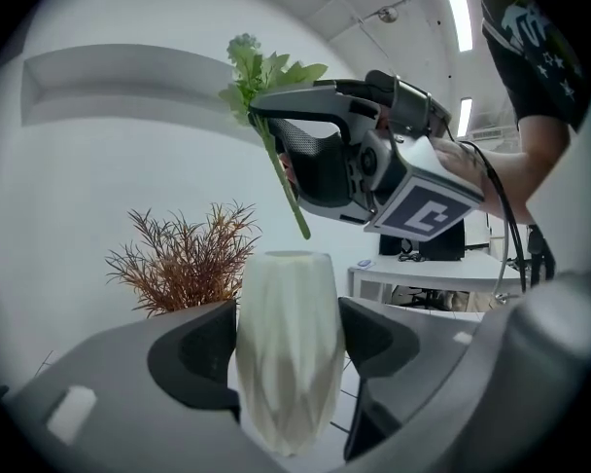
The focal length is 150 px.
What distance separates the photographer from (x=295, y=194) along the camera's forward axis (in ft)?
0.39

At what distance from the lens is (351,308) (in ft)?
0.24

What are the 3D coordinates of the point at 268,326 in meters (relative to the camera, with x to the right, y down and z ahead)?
(-0.012, 0.043, 0.063)

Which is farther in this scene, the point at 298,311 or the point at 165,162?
the point at 165,162

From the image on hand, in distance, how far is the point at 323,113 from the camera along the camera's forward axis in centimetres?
9.5

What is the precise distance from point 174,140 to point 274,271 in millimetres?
511

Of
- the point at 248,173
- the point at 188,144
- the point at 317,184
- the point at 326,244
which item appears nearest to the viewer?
the point at 317,184

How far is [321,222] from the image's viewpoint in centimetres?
74.2

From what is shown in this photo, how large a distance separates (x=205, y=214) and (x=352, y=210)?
0.41 m

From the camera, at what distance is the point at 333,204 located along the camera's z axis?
111 mm

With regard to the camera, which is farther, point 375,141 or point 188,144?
point 188,144

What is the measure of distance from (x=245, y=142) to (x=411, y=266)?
1134mm

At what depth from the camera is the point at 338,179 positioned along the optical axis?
114 mm

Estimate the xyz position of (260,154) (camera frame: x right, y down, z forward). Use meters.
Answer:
(-0.131, -0.316, 0.508)

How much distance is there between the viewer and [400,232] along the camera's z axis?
4.14 inches

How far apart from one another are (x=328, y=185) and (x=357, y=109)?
6.5 centimetres

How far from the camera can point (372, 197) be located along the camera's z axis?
9.7 cm

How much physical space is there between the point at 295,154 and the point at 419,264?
112.1 cm

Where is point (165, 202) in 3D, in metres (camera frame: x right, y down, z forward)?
(-0.344, -0.087, 0.305)

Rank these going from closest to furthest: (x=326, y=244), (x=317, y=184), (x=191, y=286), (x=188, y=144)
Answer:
(x=317, y=184)
(x=191, y=286)
(x=188, y=144)
(x=326, y=244)

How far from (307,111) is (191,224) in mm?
400

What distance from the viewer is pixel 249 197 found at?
1.563 feet

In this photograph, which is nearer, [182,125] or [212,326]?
[212,326]
